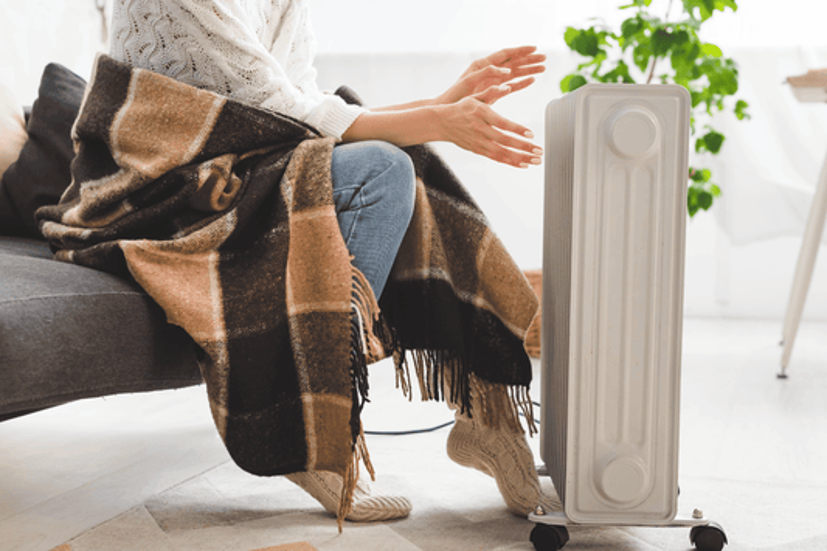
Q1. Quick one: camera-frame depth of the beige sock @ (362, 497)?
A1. 4.8 ft from the camera.

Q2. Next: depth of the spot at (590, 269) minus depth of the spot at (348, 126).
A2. -0.6 ft.

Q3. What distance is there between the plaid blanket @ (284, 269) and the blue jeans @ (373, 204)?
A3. It's about 0.5 ft.

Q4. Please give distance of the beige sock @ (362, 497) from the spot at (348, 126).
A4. I get 1.7 ft.

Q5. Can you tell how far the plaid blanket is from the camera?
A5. Approximately 4.4 ft.

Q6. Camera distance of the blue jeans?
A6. Approximately 4.6 ft.

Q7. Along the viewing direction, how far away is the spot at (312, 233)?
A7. The camera is 4.4 ft from the spot at (312, 233).

